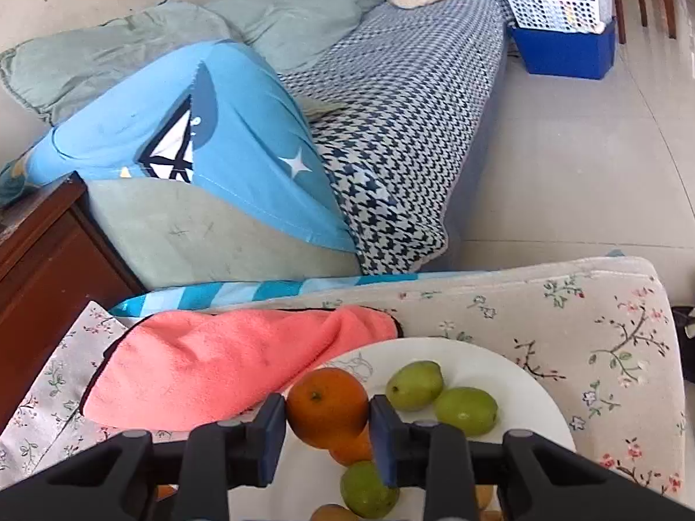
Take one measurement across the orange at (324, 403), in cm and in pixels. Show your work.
Real size ≈ 2.6 cm
Edge pixels: (310, 372), (343, 443)
Size in pixels = √((343 - 310)² + (443 - 372)²) = 78 px
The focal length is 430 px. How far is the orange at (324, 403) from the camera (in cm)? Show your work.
Distance = focal length · real size / size in pixels = 430 · 2.6 / 78 = 14.3 cm
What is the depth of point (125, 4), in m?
0.815
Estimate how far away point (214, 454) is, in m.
0.080
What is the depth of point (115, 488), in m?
0.064
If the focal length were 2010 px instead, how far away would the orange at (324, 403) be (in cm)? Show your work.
Distance = focal length · real size / size in pixels = 2010 · 2.6 / 78 = 67.0 cm
